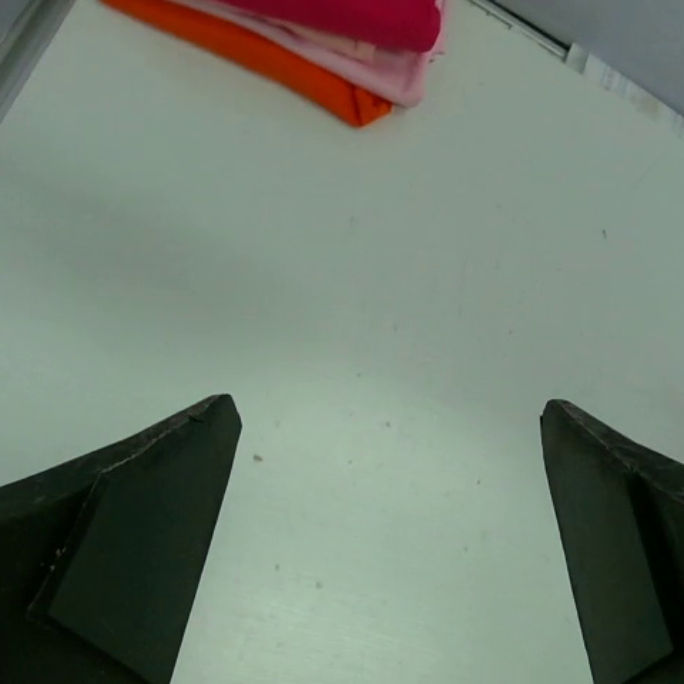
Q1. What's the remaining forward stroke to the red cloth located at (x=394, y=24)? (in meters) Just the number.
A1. 0.399

